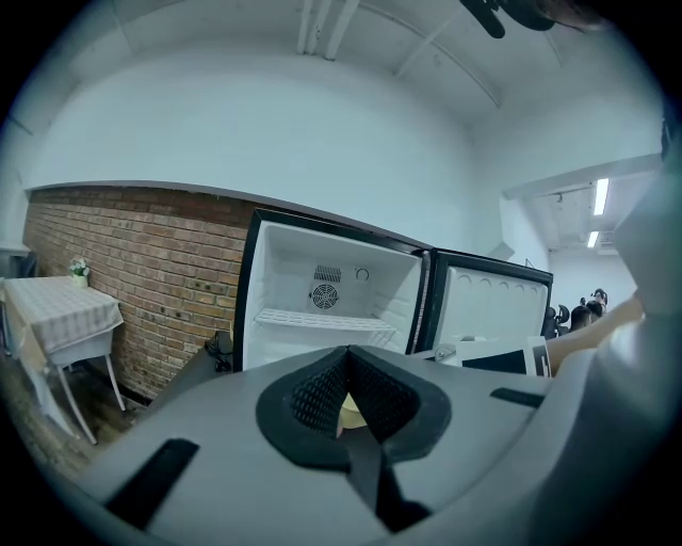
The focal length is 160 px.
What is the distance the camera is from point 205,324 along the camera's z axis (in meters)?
0.67

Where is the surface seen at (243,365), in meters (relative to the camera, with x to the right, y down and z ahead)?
(-0.204, 0.195, 0.274)

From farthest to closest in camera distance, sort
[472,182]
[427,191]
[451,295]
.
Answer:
[472,182]
[427,191]
[451,295]

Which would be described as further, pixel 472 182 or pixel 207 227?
pixel 472 182

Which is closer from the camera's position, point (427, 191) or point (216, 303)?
point (216, 303)

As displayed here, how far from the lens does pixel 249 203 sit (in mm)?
739

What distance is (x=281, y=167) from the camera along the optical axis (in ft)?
2.17

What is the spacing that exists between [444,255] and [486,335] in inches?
9.39

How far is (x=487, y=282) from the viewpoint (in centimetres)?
31.9

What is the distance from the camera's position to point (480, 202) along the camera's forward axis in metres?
1.14

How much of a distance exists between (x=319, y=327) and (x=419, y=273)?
0.28 metres

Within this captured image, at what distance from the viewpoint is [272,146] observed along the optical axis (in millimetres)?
639

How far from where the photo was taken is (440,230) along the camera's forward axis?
98.2cm

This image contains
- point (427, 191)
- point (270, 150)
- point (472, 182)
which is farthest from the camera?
point (472, 182)

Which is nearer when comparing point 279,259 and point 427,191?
point 279,259

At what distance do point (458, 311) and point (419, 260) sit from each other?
0.16 meters

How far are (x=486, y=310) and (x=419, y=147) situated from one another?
45.44 inches

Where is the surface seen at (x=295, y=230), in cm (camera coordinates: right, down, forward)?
(-9.3, -7.9, 30.6)

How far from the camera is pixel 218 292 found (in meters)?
0.70

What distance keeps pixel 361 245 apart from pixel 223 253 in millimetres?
742

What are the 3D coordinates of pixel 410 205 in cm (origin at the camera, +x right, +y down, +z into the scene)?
(41.2, -39.8, 89.3)

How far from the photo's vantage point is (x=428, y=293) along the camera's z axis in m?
0.35

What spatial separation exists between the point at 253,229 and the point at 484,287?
536 millimetres
